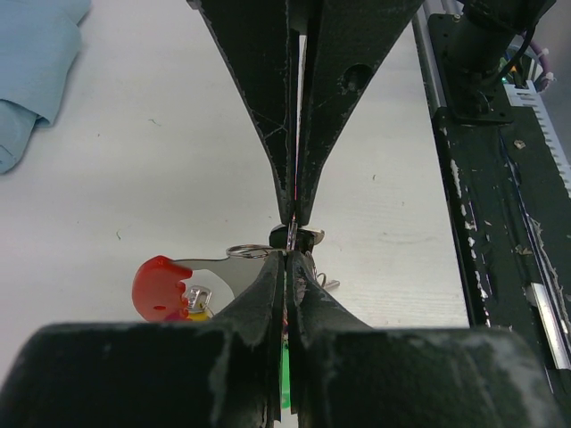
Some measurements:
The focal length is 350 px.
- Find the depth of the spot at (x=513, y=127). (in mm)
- 385 millimeters
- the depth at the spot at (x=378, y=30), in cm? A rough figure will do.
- 8 centimeters
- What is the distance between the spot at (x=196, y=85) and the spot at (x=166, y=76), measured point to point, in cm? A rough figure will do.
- 4 centimeters
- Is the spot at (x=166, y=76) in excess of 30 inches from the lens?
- no
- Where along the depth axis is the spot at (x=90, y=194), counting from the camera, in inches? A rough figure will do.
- 13 inches
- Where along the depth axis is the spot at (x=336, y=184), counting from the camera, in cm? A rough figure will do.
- 34 centimeters
